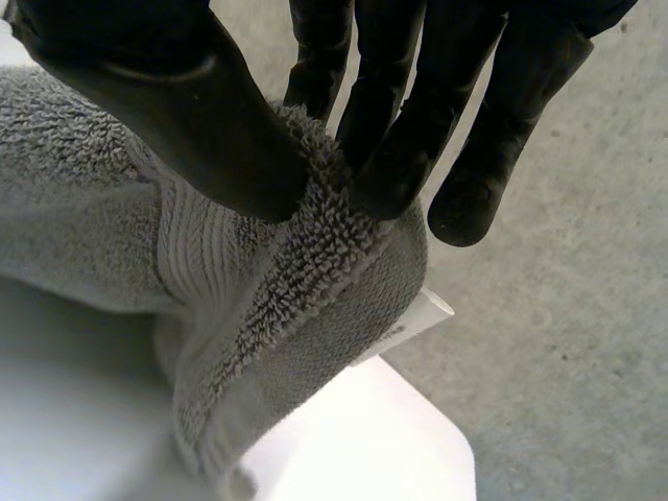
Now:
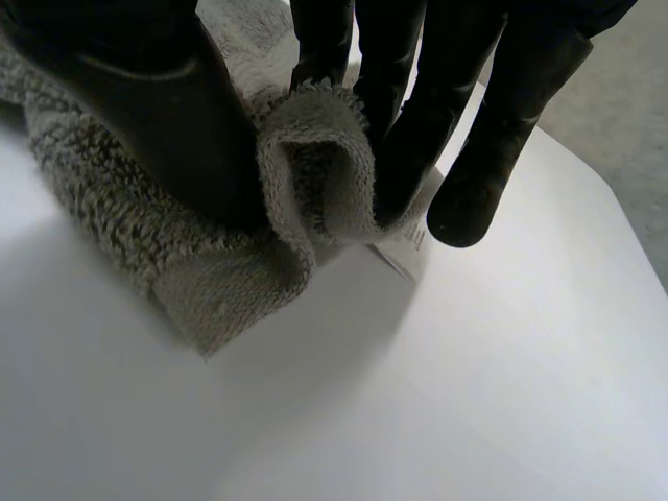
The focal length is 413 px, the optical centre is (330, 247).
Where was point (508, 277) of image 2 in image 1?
out of view
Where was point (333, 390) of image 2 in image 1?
out of view
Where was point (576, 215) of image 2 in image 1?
out of view
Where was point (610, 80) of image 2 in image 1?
[468, 368]
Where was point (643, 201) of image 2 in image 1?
[503, 464]
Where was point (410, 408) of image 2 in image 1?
out of view
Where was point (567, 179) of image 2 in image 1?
[427, 458]
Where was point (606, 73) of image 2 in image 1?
[465, 363]
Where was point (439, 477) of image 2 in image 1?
out of view
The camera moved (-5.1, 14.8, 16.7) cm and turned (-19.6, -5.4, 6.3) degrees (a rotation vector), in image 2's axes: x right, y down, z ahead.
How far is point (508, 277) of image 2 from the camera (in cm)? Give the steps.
Same point in image 1: out of view, so can't triangulate
Estimated depth: about 22.9 cm
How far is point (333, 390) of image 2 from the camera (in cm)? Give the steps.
Same point in image 1: out of view, so can't triangulate
Estimated depth: about 13.1 cm
